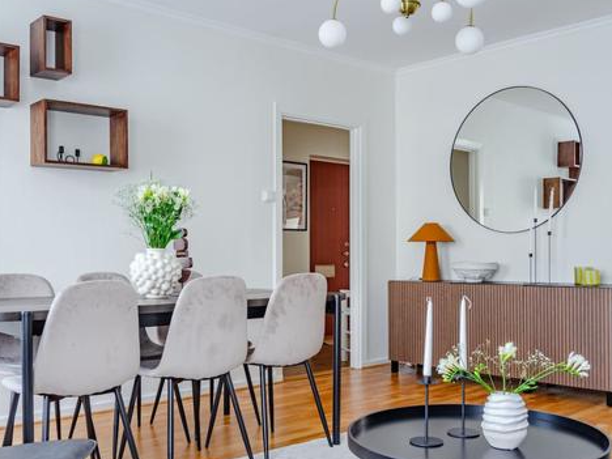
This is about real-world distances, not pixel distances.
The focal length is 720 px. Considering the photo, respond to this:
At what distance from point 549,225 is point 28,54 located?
3.68 m

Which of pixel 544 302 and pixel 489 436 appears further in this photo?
pixel 544 302

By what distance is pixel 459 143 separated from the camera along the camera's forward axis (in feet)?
19.1

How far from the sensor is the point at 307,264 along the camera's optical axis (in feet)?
26.5

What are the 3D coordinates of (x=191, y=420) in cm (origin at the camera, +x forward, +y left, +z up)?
(409, 65, -109)

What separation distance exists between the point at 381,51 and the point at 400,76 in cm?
63

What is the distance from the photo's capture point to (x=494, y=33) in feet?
17.3

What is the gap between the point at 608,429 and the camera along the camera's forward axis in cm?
391

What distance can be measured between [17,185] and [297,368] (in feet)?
9.49

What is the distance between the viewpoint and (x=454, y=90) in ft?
19.3

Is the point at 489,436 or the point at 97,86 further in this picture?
the point at 97,86

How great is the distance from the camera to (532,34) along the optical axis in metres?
5.31

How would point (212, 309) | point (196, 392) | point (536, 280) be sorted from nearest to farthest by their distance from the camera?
point (212, 309) → point (196, 392) → point (536, 280)

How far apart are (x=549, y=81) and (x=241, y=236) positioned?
2507mm

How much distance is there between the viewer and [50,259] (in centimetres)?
417

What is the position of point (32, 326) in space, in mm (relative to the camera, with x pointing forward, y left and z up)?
(2458, 945, -334)

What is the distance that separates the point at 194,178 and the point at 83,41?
1.13 metres

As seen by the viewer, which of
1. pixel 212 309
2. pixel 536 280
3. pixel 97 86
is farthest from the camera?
pixel 536 280

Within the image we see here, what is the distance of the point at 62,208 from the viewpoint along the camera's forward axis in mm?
4235

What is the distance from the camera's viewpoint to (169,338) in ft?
9.58

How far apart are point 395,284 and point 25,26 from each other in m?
3.25

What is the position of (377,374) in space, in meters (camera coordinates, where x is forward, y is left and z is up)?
(5.64, -0.55, -1.13)

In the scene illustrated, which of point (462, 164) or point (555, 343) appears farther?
point (462, 164)
